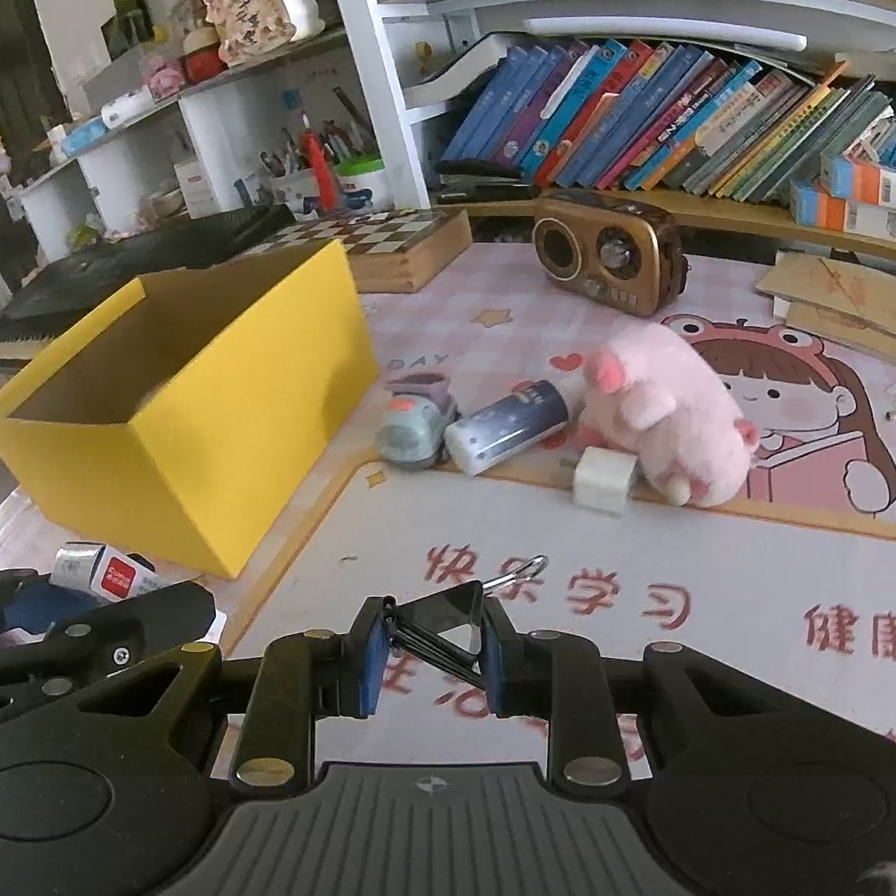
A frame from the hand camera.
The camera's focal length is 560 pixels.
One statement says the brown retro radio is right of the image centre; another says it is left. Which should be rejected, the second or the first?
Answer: The second
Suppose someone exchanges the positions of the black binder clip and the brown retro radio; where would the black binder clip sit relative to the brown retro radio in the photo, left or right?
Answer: Right
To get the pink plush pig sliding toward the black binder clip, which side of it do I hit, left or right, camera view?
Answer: Right
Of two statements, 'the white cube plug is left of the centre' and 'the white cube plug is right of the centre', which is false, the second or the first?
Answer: The first
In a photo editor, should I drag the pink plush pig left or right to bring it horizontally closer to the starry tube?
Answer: Left
